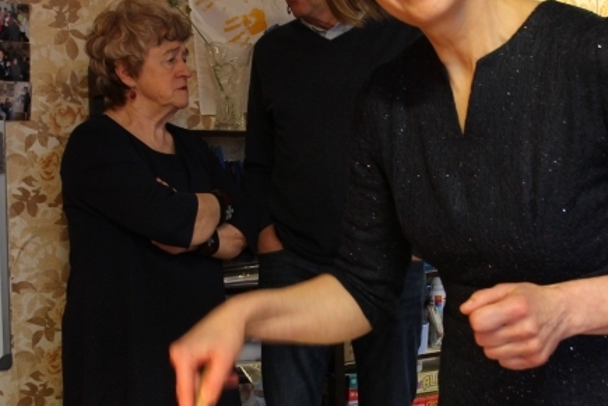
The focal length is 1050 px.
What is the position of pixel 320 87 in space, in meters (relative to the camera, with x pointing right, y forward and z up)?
(0.04, 2.48, 0.27)

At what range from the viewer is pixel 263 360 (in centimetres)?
253

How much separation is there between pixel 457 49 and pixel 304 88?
4.13ft

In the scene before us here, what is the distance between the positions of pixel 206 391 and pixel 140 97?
5.20 ft

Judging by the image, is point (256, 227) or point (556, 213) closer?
point (556, 213)

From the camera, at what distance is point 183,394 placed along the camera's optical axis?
1.10 meters

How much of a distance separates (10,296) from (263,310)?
1666mm

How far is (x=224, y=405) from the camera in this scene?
2546 mm

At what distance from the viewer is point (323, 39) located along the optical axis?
99.1 inches

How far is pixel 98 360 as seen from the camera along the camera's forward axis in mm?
2472

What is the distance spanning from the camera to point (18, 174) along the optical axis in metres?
2.74

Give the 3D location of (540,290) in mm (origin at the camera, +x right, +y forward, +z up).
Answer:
(225, 1011, -84)

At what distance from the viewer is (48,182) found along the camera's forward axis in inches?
110

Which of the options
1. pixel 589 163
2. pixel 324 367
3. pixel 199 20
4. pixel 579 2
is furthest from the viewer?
pixel 579 2

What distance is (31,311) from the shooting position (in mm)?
2763

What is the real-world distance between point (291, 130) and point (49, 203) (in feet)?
2.39

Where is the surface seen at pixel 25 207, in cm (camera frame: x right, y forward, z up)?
(-73, 275, -1)

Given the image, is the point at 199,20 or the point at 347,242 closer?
the point at 347,242

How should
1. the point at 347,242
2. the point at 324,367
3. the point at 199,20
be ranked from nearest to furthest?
the point at 347,242, the point at 324,367, the point at 199,20

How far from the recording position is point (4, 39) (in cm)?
271

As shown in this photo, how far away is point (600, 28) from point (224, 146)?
81.4 inches

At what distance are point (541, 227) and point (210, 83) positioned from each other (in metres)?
2.02

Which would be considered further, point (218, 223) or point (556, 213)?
point (218, 223)
